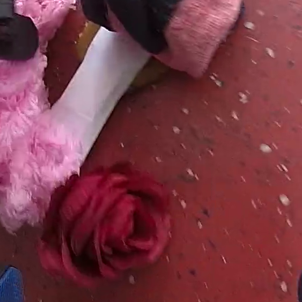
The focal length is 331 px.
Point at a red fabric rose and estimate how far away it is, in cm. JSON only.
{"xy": [109, 225], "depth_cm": 11.5}
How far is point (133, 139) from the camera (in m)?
0.153
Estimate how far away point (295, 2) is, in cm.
13.9
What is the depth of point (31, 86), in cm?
12.6
